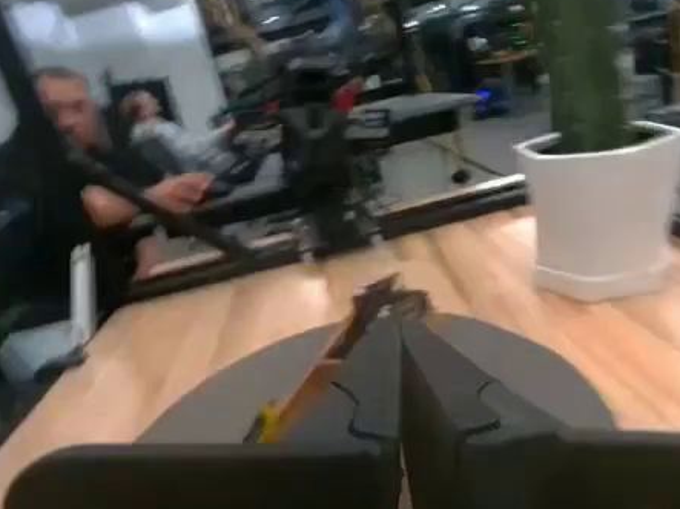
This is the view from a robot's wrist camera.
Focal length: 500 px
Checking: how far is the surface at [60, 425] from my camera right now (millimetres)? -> About 488 mm
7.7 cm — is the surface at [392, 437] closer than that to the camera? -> Yes
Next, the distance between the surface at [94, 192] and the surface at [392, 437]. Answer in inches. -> About 31.2 in
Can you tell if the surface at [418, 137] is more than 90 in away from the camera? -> No
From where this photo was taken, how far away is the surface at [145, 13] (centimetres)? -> About 416.2 cm
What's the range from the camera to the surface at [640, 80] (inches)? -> About 179.4 in
